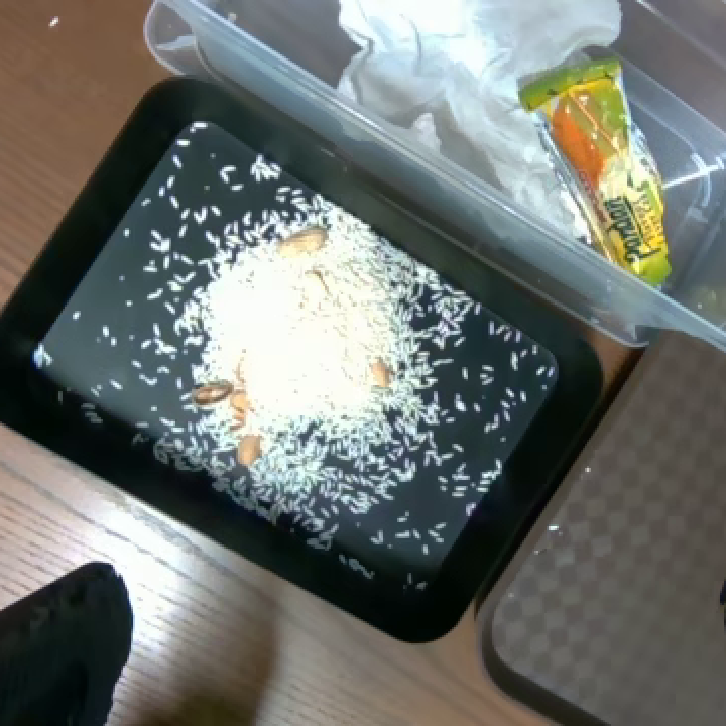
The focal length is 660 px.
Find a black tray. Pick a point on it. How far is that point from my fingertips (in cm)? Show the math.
Where the fingertips would meet: at (415, 596), depth ≈ 9.5 cm
Black tray: at (39, 406), depth ≈ 33.3 cm
Forward = object depth − fingertip depth = 33.3 − 9.5 = 23.8 cm
Right of the fingertips ≈ -19.5 cm
Down from the fingertips ≈ -1.2 cm
Straight-line distance = √(forward² + right² + down²) = √(23.8² + (-19.5)² + (-1.2)²) = 30.8 cm
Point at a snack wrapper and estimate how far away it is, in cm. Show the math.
Location: (575, 101)
Opposite edges: (569, 191), (653, 160)
Span in the image = √((653 − 569)² + (191 − 160)²) = 90 px
Actual span ≈ 4.8 cm
Distance = focal length × actual span / span in the image = 660 × 4.8 / 90 = 35.2 cm
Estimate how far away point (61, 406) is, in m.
0.337
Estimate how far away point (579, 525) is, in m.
0.396
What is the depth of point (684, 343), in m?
0.401
